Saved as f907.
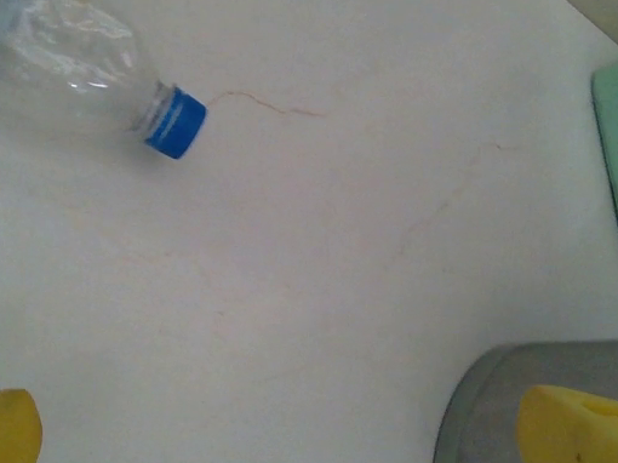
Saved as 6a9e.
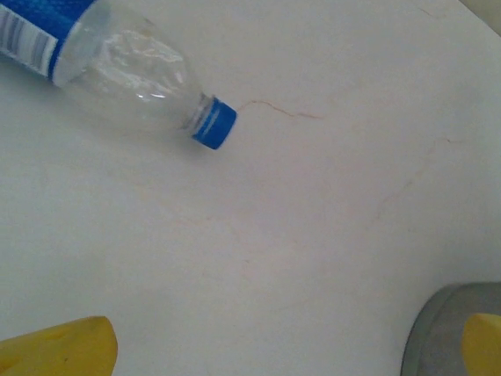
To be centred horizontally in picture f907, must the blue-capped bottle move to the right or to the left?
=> Right.
